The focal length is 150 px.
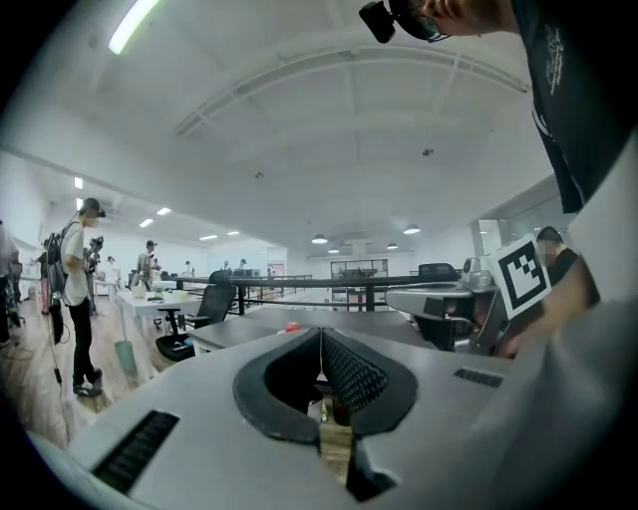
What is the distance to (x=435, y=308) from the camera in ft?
0.469

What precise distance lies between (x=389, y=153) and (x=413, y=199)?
6.198ft

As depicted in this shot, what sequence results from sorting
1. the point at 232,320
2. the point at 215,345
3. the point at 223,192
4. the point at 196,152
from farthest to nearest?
the point at 223,192, the point at 196,152, the point at 232,320, the point at 215,345

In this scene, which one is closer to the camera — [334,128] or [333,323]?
[333,323]

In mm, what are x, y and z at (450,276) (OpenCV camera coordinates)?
(1012, 174, 951)

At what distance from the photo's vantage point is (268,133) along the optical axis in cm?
222.1

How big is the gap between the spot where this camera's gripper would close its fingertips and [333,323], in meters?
0.921

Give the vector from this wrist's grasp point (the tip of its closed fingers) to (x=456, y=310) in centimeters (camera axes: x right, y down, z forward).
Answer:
(14.0, 0.8, 1.5)

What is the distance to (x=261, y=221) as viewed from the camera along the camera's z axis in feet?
13.635

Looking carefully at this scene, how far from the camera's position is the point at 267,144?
246.4 centimetres

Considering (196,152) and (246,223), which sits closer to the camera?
(196,152)

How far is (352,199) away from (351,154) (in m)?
1.551

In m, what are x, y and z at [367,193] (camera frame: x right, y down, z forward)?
(1.312, -1.686, 3.908)

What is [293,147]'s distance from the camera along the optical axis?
8.542ft

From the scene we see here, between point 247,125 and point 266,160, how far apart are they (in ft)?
3.048

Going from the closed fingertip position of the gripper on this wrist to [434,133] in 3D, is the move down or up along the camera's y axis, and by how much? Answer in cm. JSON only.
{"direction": "up", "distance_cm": 227.5}

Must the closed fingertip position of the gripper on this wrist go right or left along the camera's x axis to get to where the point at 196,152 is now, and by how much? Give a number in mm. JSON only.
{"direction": "left", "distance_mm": 2294}

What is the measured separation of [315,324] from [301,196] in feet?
12.793

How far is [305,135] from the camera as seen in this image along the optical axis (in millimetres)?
2347

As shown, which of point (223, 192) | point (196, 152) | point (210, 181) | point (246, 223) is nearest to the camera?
point (196, 152)

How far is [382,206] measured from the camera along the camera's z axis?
439.6 centimetres

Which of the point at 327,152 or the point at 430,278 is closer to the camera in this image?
the point at 430,278

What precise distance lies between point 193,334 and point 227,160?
3.486 meters

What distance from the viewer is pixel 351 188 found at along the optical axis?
3783 mm

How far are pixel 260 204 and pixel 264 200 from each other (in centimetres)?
21.8

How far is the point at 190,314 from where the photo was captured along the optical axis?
133.6cm

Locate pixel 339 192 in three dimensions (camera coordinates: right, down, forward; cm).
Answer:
(53.2, -169.9, 394.7)
